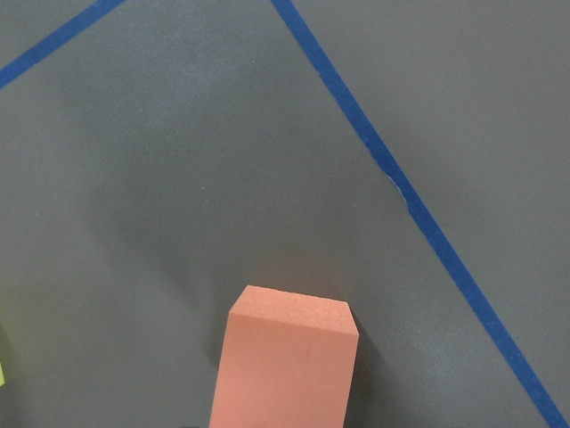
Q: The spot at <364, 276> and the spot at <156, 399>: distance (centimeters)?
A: 15.0 centimetres.
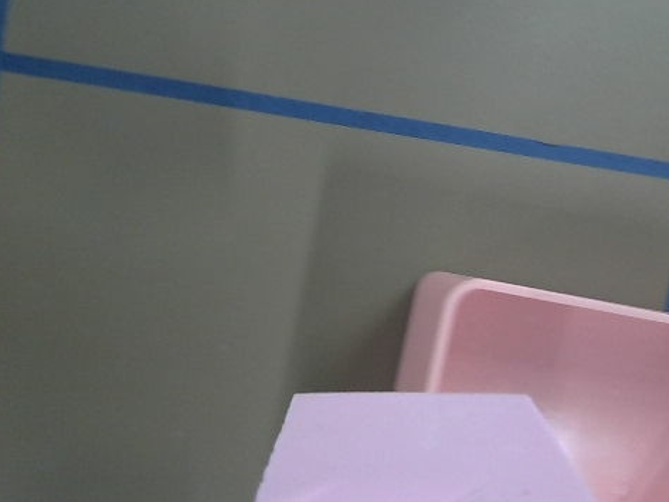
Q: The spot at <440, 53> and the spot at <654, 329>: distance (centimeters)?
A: 20.6 centimetres.
